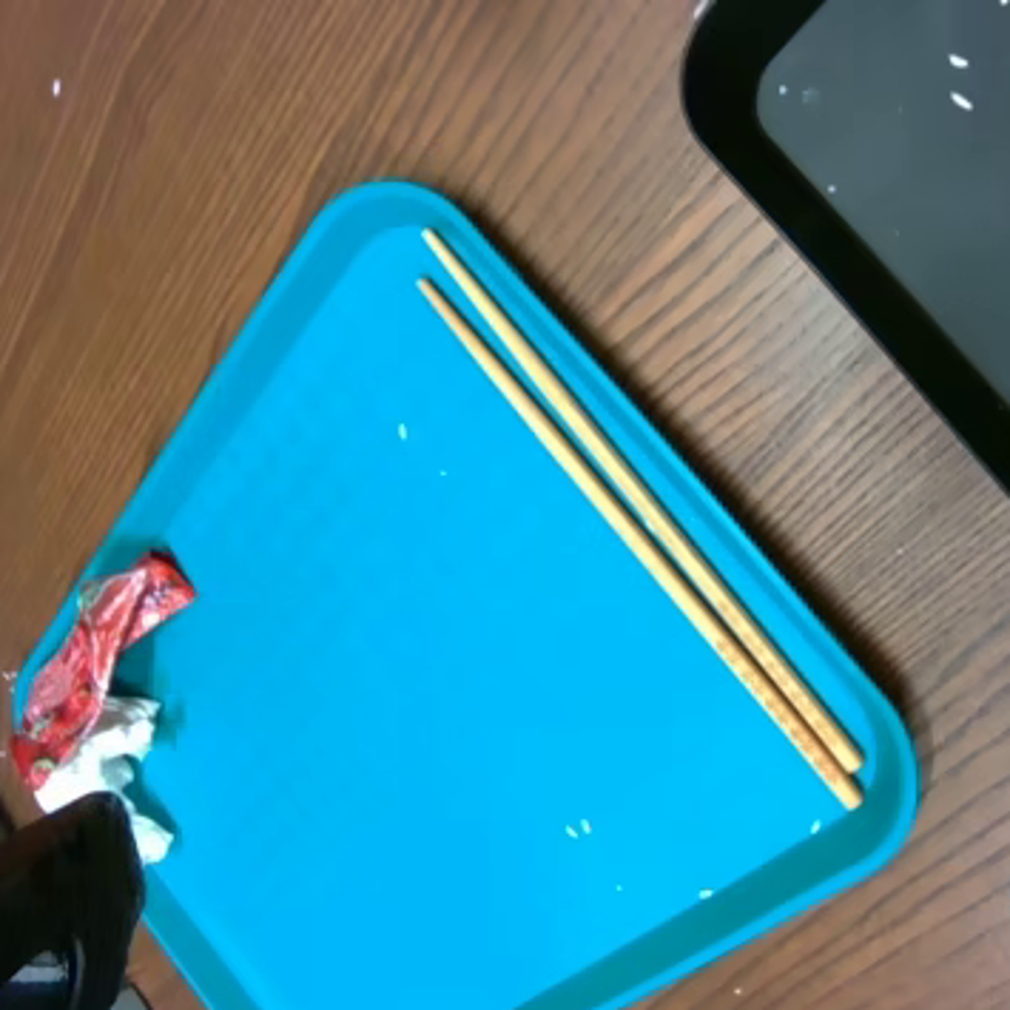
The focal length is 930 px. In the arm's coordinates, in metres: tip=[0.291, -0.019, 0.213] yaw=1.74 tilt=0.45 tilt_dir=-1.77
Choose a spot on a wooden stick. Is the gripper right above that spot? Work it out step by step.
Wooden stick: pixel (570, 413)
Spot straight below the gripper: (869, 445)
Error right in the picture ≈ -0.102 m
Error up in the picture ≈ 0.004 m
Picture right, in the arm's axes = (cos(yaw), sin(yaw)) = (cos(1.74), sin(1.74)) = (-0.168, 0.986)
Picture up, in the arm's axes = (-sin(yaw), cos(yaw)) = (-0.986, -0.168)
Move = error right × picture right + error up × picture up = -0.102 × (-0.168, 0.986) + 0.004 × (-0.986, -0.168) = (0.013, -0.101) m
New position = tip + move = (0.291, -0.019) + (0.013, -0.101) = (0.304, -0.120) m
Distance to move = √(0.013² + (-0.101)²) = 0.102 m
Lined up (within 0.02 m)? 0.102 ≥ 0.02, so no
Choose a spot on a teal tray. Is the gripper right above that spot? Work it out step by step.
Teal tray: pixel (502, 812)
Spot straight below the gripper: (869, 445)
Error right in the picture ≈ -0.135 m
Error up in the picture ≈ -0.170 m
Picture right, in the arm's axes = (cos(yaw), sin(yaw)) = (cos(1.74), sin(1.74)) = (-0.168, 0.986)
Picture up, in the arm's axes = (-sin(yaw), cos(yaw)) = (-0.986, -0.168)
Move = error right × picture right + error up × picture up = -0.135 × (-0.168, 0.986) + (-0.170) × (-0.986, -0.168) = (0.190, -0.105) m
New position = tip + move = (0.291, -0.019) + (0.190, -0.105) = (0.481, -0.124) m
Distance to move = √(0.190² + (-0.105)²) = 0.217 m
Lined up (within 0.02 m)? 0.217 ≥ 0.02, so no
